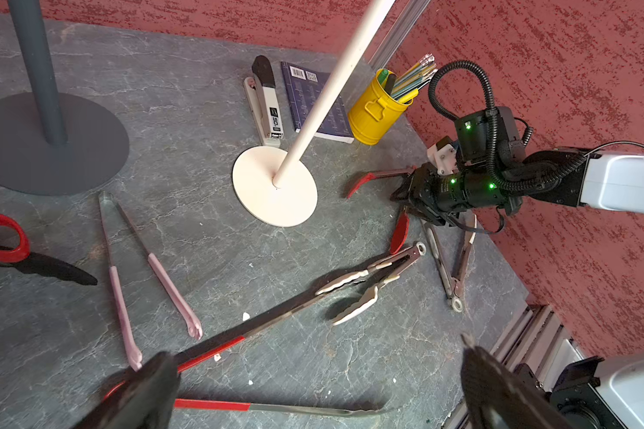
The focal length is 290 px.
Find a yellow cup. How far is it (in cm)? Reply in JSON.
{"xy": [376, 110], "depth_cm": 57.7}
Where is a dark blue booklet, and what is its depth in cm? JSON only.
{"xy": [303, 81], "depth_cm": 63.0}
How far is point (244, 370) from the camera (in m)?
0.314
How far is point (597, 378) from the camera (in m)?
0.340
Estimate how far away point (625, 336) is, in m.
0.578
